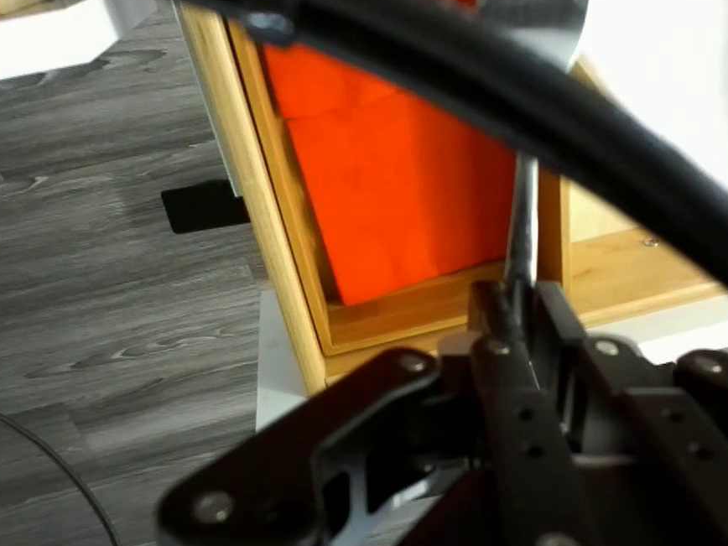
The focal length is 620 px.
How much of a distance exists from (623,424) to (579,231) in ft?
1.122

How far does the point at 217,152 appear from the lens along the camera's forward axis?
112.5cm

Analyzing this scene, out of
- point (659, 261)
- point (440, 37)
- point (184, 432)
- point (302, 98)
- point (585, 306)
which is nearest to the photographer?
point (440, 37)

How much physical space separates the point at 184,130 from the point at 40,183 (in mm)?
264

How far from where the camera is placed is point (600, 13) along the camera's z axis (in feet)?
1.092

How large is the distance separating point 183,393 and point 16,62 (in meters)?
1.197

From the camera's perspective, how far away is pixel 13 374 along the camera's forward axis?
1284 mm

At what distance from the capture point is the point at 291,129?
349 mm

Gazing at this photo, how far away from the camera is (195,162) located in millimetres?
1129

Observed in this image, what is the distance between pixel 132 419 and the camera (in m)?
1.371

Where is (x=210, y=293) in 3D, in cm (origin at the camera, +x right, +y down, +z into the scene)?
(-30.4, 4.1, 125.2)

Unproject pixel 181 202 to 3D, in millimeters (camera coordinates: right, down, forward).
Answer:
(-325, -127, 1127)

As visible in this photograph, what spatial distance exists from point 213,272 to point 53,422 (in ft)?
1.608

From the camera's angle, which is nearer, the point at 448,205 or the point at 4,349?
the point at 448,205

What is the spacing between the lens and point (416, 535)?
8.4 centimetres

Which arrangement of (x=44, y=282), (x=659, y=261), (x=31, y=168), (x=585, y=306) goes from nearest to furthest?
(x=585, y=306)
(x=659, y=261)
(x=31, y=168)
(x=44, y=282)

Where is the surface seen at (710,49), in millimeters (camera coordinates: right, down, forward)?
(211, -136, 358)

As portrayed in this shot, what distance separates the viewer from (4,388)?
4.255 feet

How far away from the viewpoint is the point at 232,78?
0.276 m

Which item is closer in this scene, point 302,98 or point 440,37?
point 440,37

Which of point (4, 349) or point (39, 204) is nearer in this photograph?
point (39, 204)

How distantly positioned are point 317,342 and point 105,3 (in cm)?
19.8

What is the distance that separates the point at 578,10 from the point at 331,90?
0.703ft
